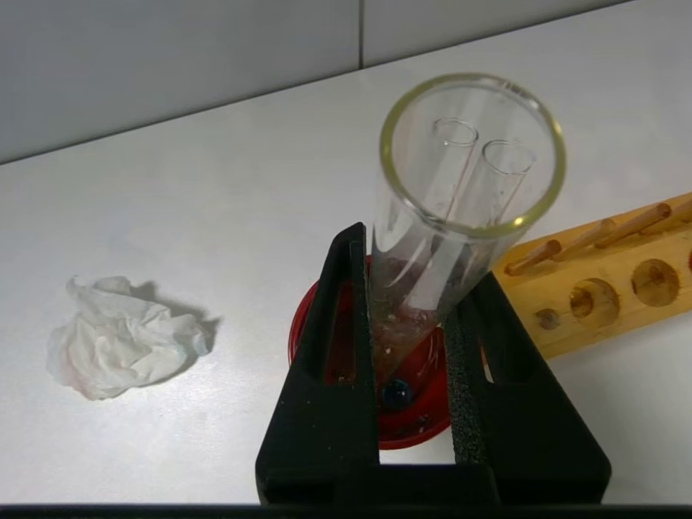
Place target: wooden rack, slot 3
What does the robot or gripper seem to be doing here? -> It seems to be handling a clear glass container with glass tubes inside, above a red dish.
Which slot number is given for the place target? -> Slot 3
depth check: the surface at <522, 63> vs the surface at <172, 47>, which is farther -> the surface at <522, 63>
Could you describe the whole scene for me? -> A black gripper is around a clear glass container holding two thin glass tubes, with a red round dish beneath it. A wooden rack with holes and pegs is on the right, and a crumpled white tissue lies on the left. Everything sits on a pale surface in front of a light grey wall.
